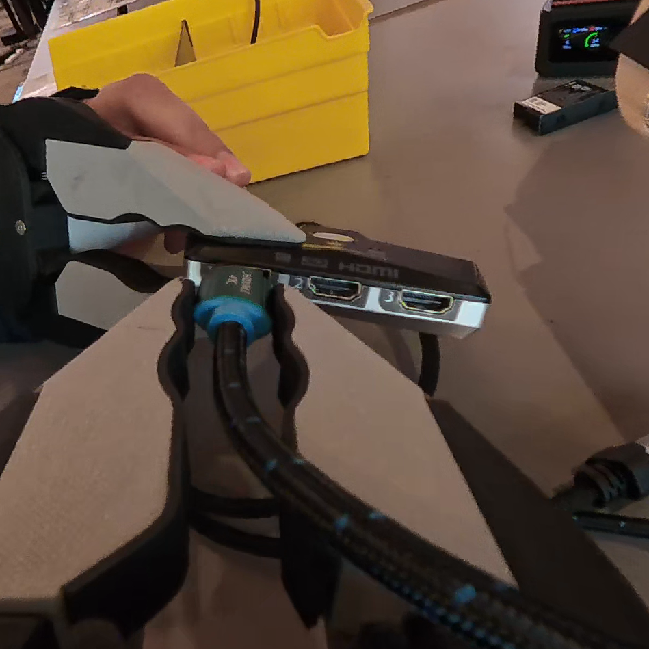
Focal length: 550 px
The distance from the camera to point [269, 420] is 26.6 centimeters.
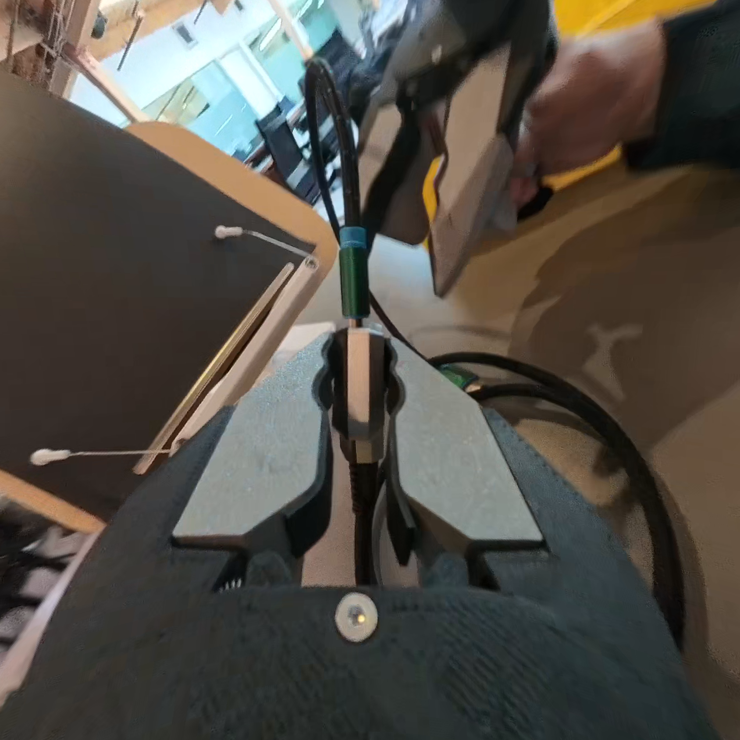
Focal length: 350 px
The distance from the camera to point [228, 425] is 8.7 centimeters.
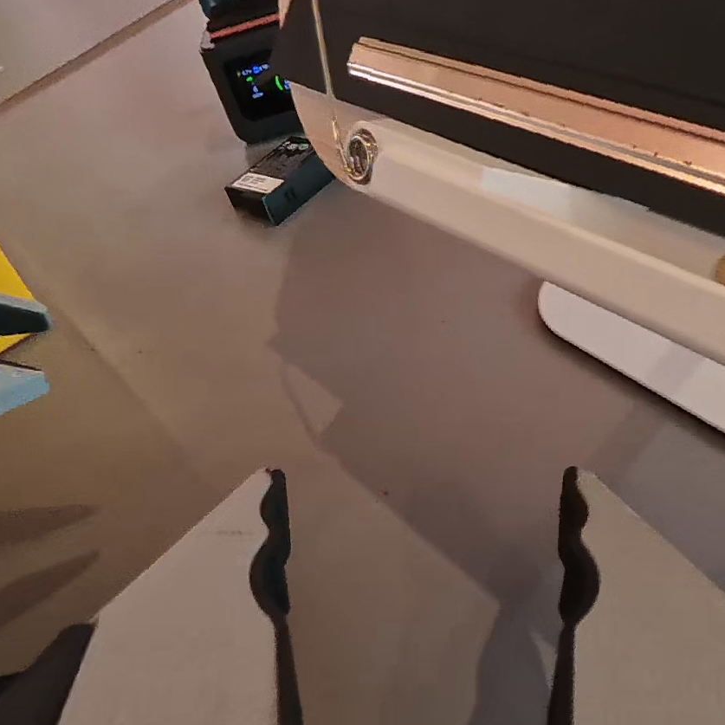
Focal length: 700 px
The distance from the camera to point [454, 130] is 17.5 centimeters.
